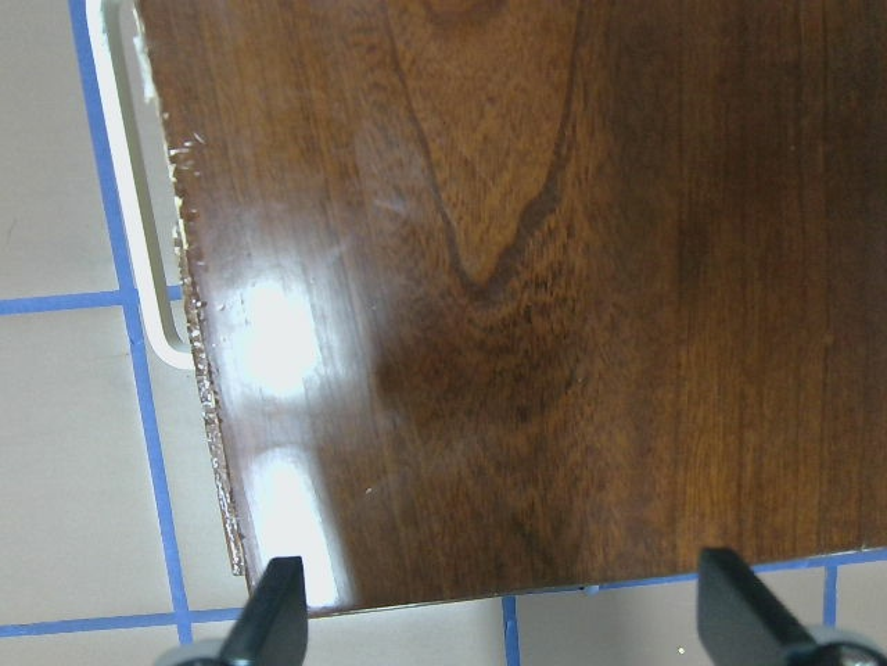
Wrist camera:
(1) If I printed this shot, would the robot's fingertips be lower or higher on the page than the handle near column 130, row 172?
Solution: In the shot, the robot's fingertips appear lower than the handle near column 130, row 172.
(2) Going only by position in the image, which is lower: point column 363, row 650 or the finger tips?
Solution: Point column 363, row 650 is lower in the image.
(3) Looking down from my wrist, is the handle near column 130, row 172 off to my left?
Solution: Yes.
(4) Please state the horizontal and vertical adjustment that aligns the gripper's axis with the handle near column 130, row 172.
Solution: It's 6.4 in left and 4.6 in up.
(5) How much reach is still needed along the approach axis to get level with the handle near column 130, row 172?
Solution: 6.1 in ahead.
